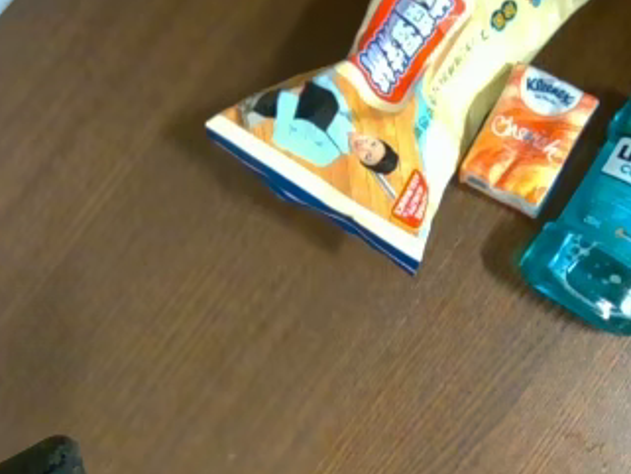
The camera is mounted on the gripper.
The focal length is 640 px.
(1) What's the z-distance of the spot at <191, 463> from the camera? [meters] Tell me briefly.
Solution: The camera sees the spot at <191, 463> at a depth of 0.379 m.
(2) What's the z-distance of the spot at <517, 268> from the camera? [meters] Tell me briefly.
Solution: The camera sees the spot at <517, 268> at a depth of 0.366 m.
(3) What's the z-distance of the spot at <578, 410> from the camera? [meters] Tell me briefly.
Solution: The camera sees the spot at <578, 410> at a depth of 0.345 m.
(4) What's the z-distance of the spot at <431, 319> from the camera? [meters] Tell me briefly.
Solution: The camera sees the spot at <431, 319> at a depth of 0.370 m.
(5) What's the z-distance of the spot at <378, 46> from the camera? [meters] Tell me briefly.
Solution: The camera sees the spot at <378, 46> at a depth of 0.338 m.
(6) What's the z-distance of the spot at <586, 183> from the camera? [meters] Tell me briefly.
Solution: The camera sees the spot at <586, 183> at a depth of 0.346 m.
